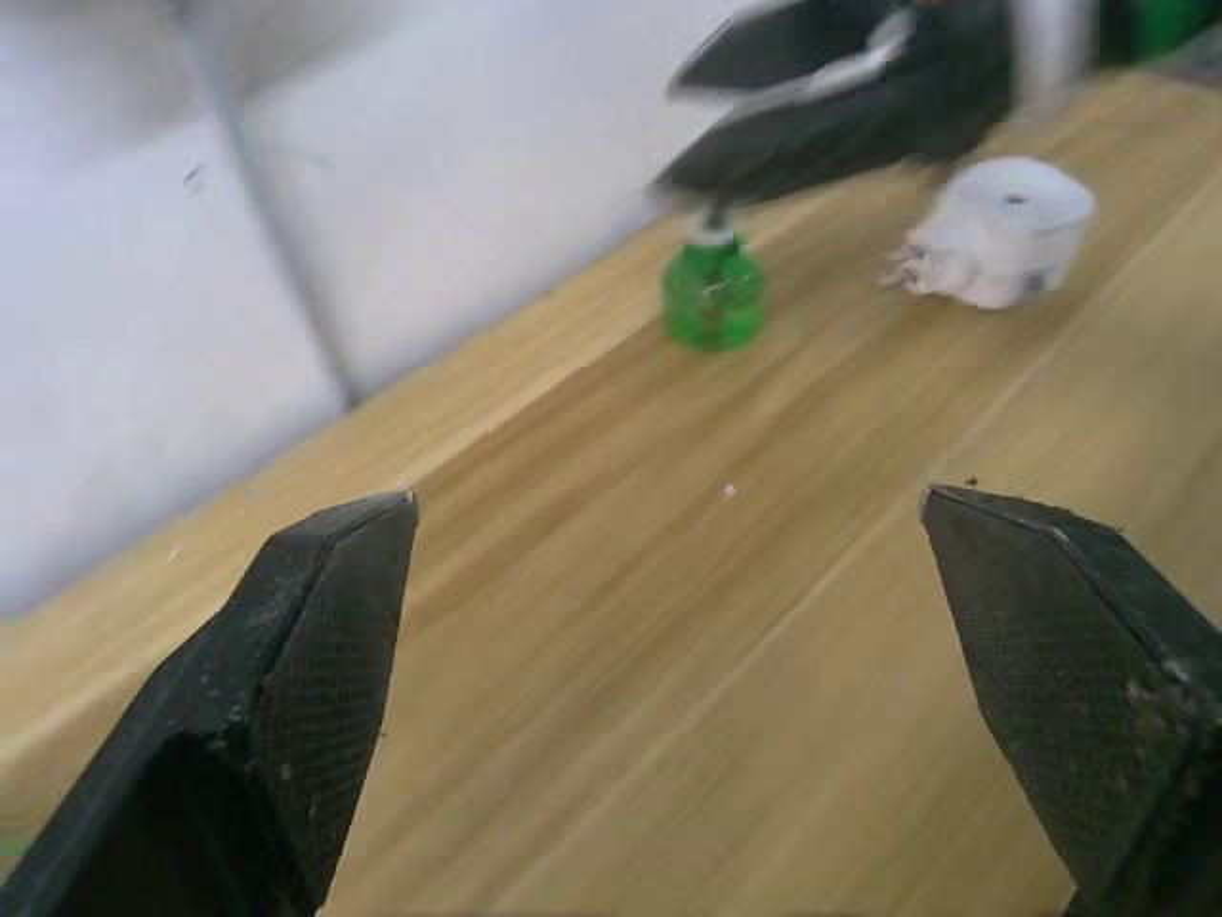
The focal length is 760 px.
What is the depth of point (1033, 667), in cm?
7.7
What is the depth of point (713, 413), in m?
0.30
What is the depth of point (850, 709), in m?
0.22
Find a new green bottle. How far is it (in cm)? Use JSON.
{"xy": [715, 277], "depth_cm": 31.9}
